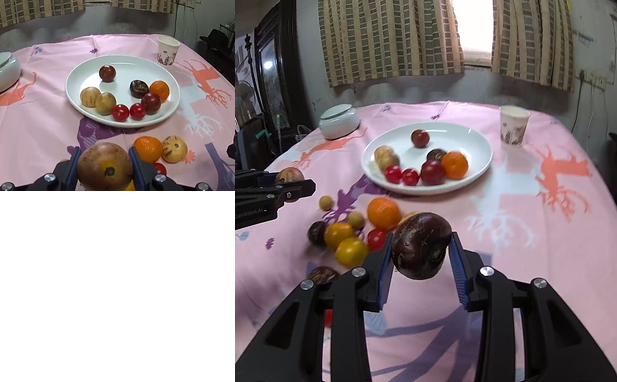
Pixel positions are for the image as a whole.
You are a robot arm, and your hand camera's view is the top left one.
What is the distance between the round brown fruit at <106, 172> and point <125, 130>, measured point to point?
~179 mm
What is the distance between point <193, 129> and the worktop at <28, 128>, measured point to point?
~334 mm
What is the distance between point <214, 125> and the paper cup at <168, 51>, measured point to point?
~241 mm
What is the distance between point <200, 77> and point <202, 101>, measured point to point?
~110 mm
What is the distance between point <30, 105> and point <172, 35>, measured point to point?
~1217 mm
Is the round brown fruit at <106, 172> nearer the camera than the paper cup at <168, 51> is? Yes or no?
yes
